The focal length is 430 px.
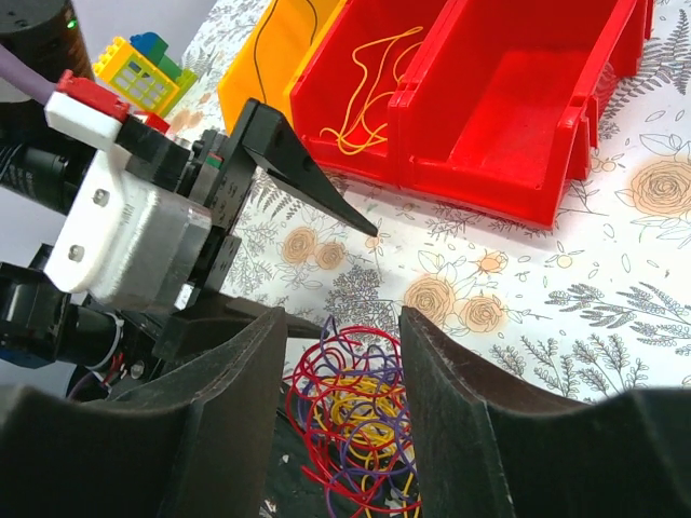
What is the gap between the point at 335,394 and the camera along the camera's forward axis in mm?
319

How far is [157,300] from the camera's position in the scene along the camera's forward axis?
5.71 inches

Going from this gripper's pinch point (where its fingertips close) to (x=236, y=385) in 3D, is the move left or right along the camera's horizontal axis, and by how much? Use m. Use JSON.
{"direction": "left", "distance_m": 0.020}

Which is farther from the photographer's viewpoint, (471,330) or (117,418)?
(471,330)

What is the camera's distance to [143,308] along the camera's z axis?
0.471 ft

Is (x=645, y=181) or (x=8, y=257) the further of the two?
(x=8, y=257)

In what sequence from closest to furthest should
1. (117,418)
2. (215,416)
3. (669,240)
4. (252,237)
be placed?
(117,418)
(215,416)
(669,240)
(252,237)

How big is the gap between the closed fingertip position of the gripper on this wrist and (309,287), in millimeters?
236

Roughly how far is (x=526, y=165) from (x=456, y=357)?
26.9cm

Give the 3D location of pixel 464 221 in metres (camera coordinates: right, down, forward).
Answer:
(0.093, -0.033, 0.330)

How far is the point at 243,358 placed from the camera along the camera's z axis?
95 millimetres

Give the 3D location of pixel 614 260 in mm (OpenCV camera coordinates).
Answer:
(171, -2, 267)

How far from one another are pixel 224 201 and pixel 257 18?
56.0 centimetres

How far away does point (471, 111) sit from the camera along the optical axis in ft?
1.182

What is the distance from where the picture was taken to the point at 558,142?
0.242 metres

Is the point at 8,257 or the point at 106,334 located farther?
the point at 8,257

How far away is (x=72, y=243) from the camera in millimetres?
138

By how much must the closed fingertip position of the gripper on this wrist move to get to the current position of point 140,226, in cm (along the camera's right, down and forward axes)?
(-6.1, -3.1, -2.0)

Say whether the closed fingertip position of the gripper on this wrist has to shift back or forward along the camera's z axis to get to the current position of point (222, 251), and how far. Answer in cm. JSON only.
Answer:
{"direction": "forward", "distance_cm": 9.6}

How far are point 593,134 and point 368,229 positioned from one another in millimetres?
150

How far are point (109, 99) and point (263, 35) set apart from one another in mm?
380

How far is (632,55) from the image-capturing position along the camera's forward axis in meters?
0.286

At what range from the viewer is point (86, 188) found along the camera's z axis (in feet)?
0.464

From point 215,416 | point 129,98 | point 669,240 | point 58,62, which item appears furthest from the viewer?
point 129,98

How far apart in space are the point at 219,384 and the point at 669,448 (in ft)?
0.228

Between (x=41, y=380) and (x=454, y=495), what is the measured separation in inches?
25.59

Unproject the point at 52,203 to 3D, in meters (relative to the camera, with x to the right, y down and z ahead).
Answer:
(-0.151, -0.031, 0.215)
